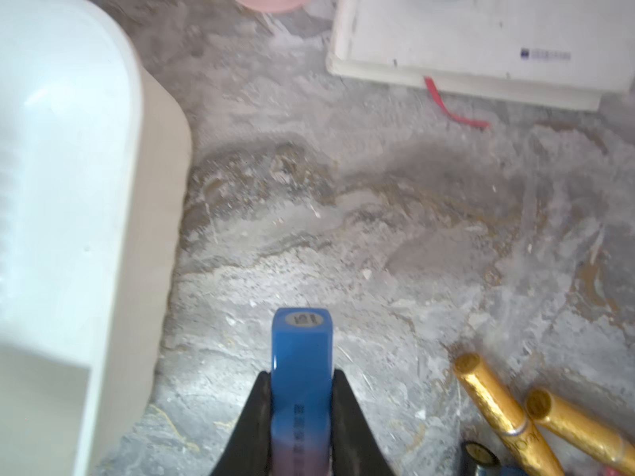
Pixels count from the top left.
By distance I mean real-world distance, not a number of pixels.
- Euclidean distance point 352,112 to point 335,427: 6.2 inches.
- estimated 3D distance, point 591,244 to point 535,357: 2.6 inches.
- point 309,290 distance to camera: 6.9 inches.
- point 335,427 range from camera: 2.9 inches.
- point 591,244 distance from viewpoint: 6.3 inches.
